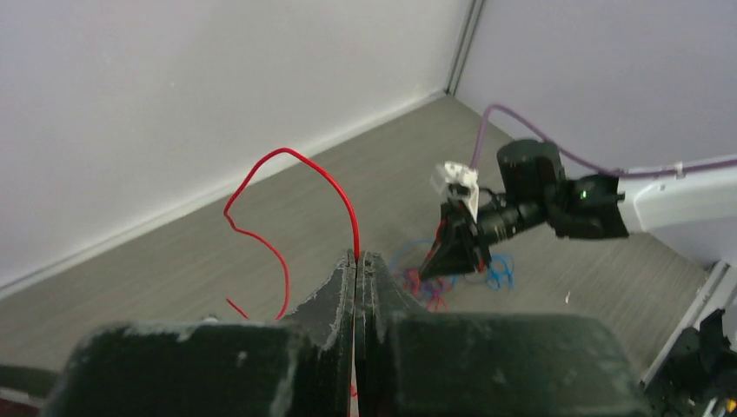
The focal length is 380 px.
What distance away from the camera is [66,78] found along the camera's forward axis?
1.561 ft

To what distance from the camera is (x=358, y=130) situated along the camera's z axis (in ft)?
2.96

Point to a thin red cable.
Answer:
[284,150]

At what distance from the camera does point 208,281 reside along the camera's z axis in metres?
0.62

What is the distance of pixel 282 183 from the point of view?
0.77 meters

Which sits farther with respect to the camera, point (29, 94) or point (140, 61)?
point (140, 61)

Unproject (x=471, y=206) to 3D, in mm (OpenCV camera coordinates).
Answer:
(131, -4, 478)

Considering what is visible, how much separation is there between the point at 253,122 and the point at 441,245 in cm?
42.7

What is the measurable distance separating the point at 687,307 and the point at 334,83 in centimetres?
79.6

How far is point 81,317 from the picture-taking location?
562mm

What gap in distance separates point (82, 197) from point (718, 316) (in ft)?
3.15

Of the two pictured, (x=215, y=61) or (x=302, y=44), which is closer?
(x=215, y=61)

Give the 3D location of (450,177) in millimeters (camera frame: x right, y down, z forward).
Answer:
(101, -39, 461)

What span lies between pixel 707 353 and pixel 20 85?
3.134ft

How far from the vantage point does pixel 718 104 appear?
2.128 feet

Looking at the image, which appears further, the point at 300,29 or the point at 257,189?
the point at 257,189

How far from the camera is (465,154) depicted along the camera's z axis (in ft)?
2.90

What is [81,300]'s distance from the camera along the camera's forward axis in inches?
22.78
